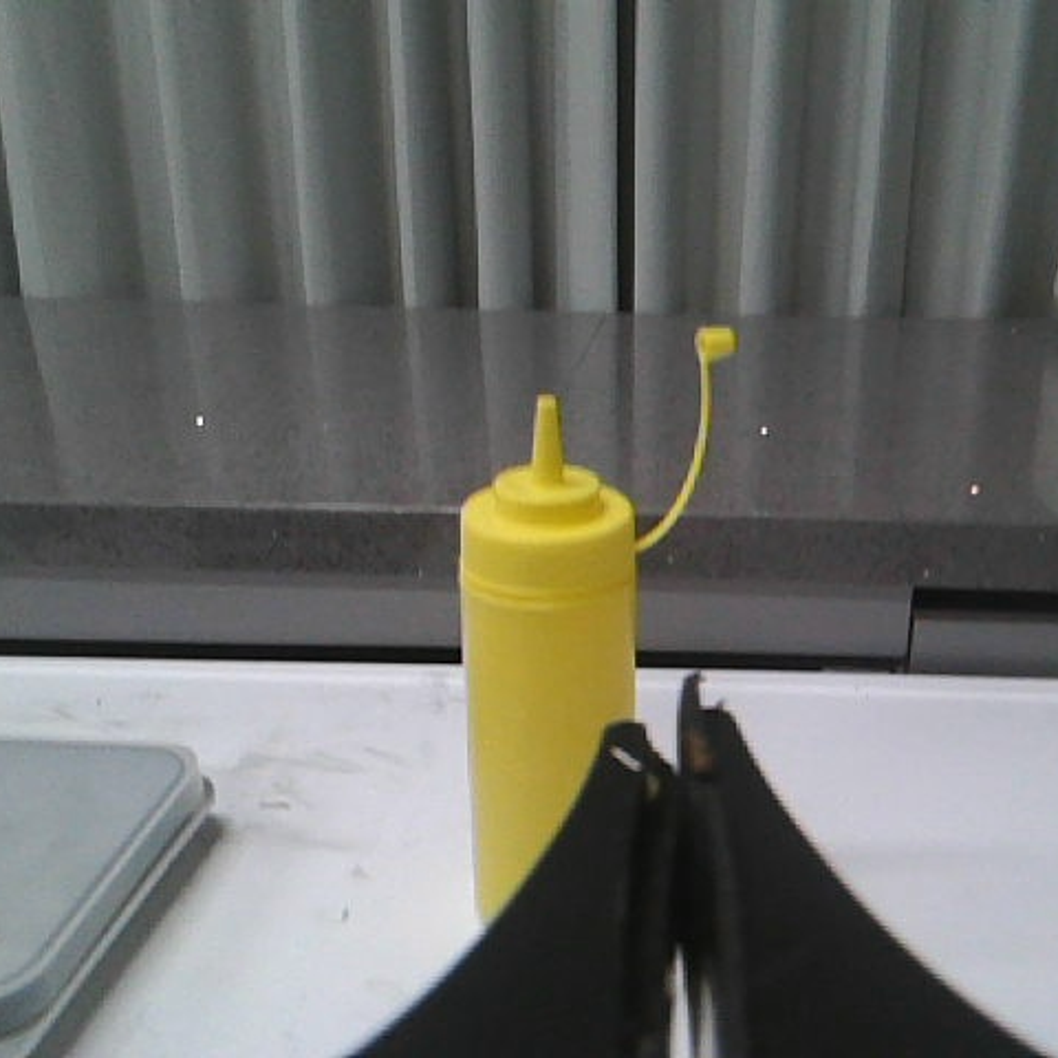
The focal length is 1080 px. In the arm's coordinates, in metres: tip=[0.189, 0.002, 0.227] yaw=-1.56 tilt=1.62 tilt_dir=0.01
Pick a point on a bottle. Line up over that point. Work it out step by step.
Bottle: pixel (549, 545)
Going straight down, the gripper lands: below the image
Gap right in the image ≈ -0.042 m
Gap up in the image ≈ 0.230 m
Image right, in the arm's axes = (cos(yaw), sin(yaw)) = (cos(-1.56), sin(-1.56)) = (0.011, -1.000)
Image up, in the arm's axes = (-sin(yaw), cos(yaw)) = (1.000, 0.011)
Move = gap right * image right + gap up * image up = -0.042 * (0.011, -1.000) + 0.230 * (1.000, 0.011) = (0.230, 0.045) m
Goal = tip + move = (0.189, 0.002) + (0.230, 0.045) = (0.419, 0.047) m
Length of the move = sqrt(0.230^2 + 0.045^2) = 0.234 m
Lined up to begin with (within 0.02 m)? 0.234 >= 0.02, so no
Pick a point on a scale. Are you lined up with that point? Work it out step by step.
Scale: pixel (73, 832)
Going straight down, the gripper lands: below the image
Gap right in the image ≈ -0.230 m
Gap up in the image ≈ 0.250 m
Image right, in the arm's axes = (cos(yaw), sin(yaw)) = (cos(-1.56), sin(-1.56)) = (0.011, -1.000)
Image up, in the arm's axes = (-sin(yaw), cos(yaw)) = (1.000, 0.011)
Move = gap right * image right + gap up * image up = -0.230 * (0.011, -1.000) + 0.250 * (1.000, 0.011) = (0.247, 0.233) m
Goal = tip + move = (0.189, 0.002) + (0.247, 0.233) = (0.436, 0.235) m
Length of the move = sqrt(0.247^2 + 0.233^2) = 0.340 m
Lined up (within 0.02 m)? 0.340 >= 0.02, so no
